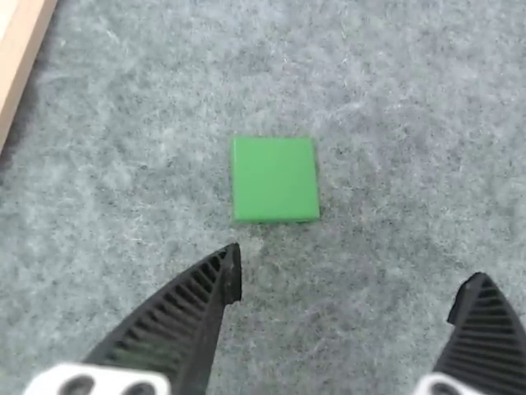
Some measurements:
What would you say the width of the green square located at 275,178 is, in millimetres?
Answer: Best guess: 37 millimetres.
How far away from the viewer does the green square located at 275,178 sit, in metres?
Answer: I'd estimate 0.158 metres.
